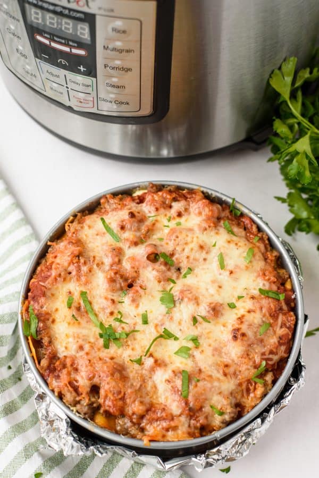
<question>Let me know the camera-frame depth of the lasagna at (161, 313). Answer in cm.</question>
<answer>52.3</answer>
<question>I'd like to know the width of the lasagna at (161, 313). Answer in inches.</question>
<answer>6.9</answer>
